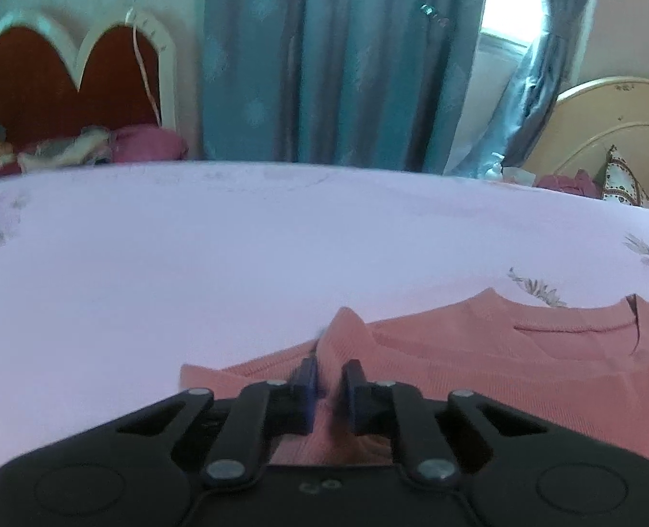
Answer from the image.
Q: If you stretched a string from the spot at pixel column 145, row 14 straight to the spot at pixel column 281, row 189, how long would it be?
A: 109.9 centimeters
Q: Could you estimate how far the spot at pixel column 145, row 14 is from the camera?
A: 86.5 centimeters
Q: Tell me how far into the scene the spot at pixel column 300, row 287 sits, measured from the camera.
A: 22.7 centimeters
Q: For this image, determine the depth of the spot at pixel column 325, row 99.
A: 107.1 centimeters
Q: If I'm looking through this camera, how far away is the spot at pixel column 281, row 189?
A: 32.4 centimeters
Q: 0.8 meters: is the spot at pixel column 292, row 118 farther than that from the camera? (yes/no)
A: yes
